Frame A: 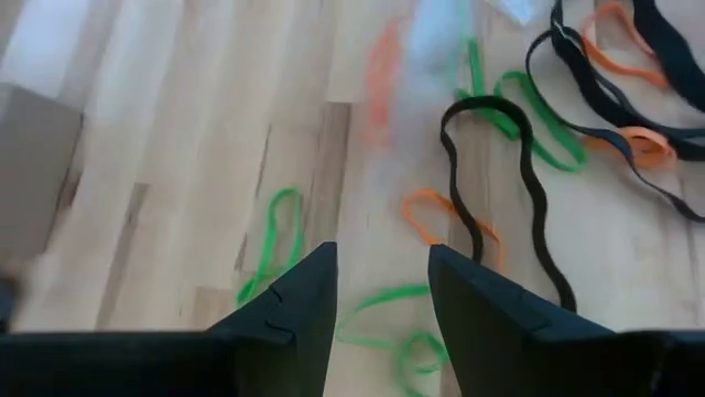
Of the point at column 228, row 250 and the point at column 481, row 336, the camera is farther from the point at column 228, row 250.
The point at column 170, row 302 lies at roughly 22.7 cm from the camera.
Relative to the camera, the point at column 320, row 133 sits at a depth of 24.4 cm.
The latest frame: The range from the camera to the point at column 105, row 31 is 29.1 cm.
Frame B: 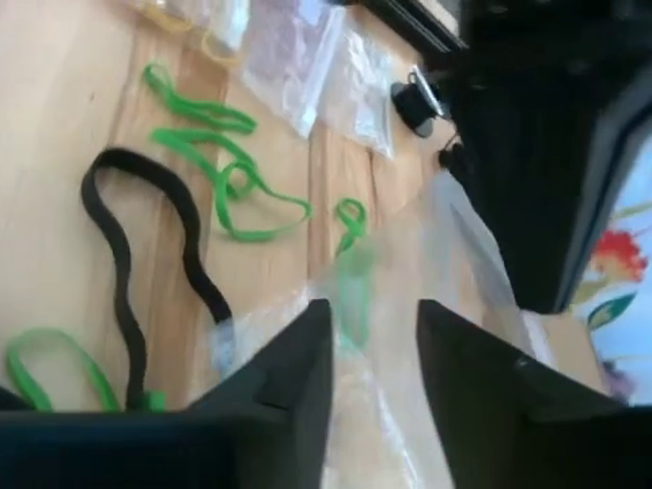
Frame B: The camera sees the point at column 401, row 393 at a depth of 29.6 cm.
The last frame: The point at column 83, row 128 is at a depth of 22.2 cm.
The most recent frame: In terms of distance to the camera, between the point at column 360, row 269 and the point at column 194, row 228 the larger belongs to the point at column 360, row 269.
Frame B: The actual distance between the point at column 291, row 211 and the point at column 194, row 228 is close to 7.6 cm.
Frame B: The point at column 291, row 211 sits 29.5 cm from the camera.
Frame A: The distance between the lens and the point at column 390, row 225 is 22.2 cm.
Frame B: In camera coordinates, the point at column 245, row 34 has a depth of 32.1 cm.
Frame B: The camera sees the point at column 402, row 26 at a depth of 52.0 cm.
